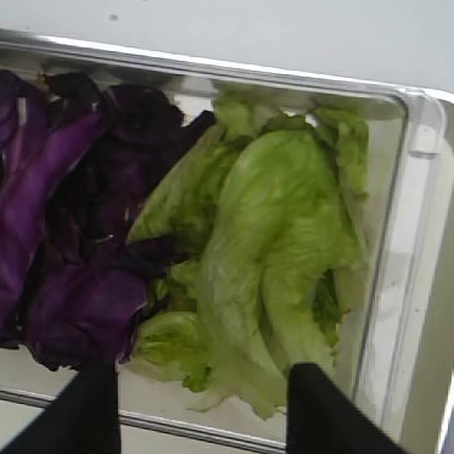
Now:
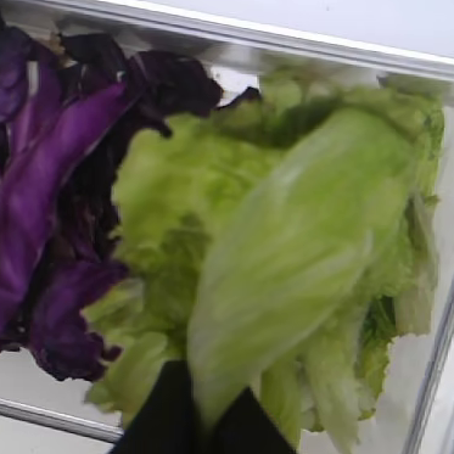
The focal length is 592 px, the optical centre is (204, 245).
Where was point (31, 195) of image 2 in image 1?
[23, 208]
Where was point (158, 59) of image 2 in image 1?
[127, 91]
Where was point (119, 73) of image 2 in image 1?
[94, 104]
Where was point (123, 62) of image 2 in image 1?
[97, 95]
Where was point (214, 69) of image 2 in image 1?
[176, 98]
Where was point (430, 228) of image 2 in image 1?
[356, 219]
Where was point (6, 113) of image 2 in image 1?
[1, 141]
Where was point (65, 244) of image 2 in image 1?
[53, 251]
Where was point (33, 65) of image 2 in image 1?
[22, 100]
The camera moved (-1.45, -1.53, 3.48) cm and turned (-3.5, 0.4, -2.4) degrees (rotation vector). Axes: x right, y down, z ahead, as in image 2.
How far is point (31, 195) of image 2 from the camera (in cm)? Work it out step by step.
Match in image 1: (23, 208)
Lens distortion: small
Without the rotation = (23, 208) rotated by (3.5, -0.4, 2.4) degrees = (20, 164)
Shift in y = 164 − 195 = -31 px
Pixels from centre = 164 − 245 = -81 px
Depth = (focal length × move down − pixels from centre × move ahead) ÷ shift = (592 × (-1.53) − (-81) × 3.48) ÷ (-31) = (-905.76 − (-281.88)) ÷ (-31) = -623.88 ÷ (-31) = 20.1 cm
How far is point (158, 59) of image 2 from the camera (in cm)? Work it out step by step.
Match in image 1: (127, 91)
Lens distortion: small
Without the rotation = (127, 91) rotated by (3.5, -0.4, 2.4) degrees = (129, 48)
Shift in x = 129 − 158 = -29 px
Pixels from centre = 129 − 204 = -75 px
Depth = (focal length × move right − pixels from centre × move ahead) ÷ shift = (592 × (-1.45) − (-75) × 3.48) ÷ (-29) = (-858.4 − (-261)) ÷ (-29) = -597.4 ÷ (-29) = 20.6 cm
